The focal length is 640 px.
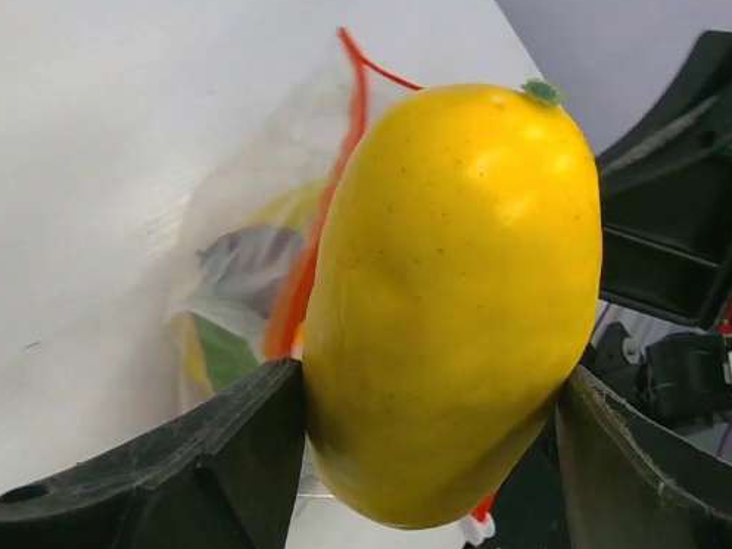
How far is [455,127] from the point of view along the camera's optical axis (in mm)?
99

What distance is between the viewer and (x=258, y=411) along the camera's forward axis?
0.379ft

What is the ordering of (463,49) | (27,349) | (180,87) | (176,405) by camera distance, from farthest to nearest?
1. (463,49)
2. (180,87)
3. (176,405)
4. (27,349)

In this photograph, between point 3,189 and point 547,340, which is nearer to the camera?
point 547,340

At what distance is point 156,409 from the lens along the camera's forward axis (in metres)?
0.390

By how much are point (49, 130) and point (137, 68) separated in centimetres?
7.6

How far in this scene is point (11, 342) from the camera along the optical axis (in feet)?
1.183

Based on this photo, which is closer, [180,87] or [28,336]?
[28,336]

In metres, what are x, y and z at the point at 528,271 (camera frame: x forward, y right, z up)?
(0.101, 0.026, 0.000)

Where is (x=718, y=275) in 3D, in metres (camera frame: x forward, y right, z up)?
(0.208, 0.122, 0.000)

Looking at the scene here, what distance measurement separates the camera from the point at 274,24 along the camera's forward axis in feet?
1.736

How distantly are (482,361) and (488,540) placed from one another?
1.452ft

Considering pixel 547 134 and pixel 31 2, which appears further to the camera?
pixel 31 2

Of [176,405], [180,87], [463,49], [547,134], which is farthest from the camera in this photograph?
[463,49]

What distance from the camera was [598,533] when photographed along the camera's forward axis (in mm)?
98

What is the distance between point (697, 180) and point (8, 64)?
1.265ft

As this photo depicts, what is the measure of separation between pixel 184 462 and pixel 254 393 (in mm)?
33

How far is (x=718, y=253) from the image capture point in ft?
0.687

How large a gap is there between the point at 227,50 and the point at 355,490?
0.431 metres

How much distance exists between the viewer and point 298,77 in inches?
20.69

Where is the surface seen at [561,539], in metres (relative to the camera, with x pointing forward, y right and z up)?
(0.537, 0.173, -0.235)

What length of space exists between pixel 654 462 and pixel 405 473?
55mm

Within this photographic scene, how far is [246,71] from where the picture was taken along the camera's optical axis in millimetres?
500
